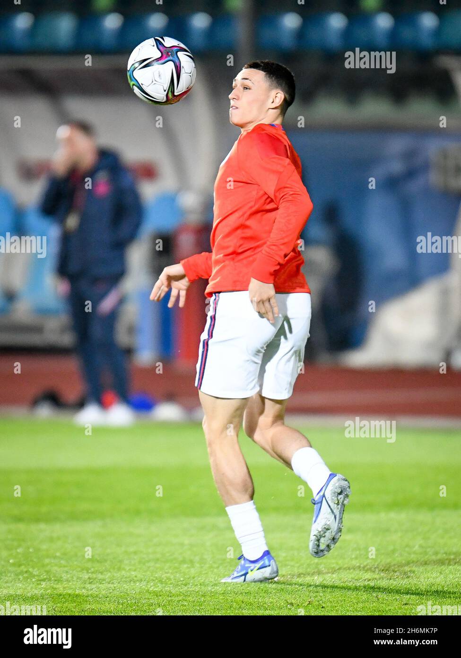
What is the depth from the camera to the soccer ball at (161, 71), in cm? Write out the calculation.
Opposite edges: (126, 71), (196, 71)
Actual size across the line of sight ≈ 30.2 cm
Size in pixels = 196 - 126 = 70 px
Focal length ≈ 1090 px
Depth = focal length · actual size / size in pixels = 1090 · 30.2 / 70 = 470.3 cm
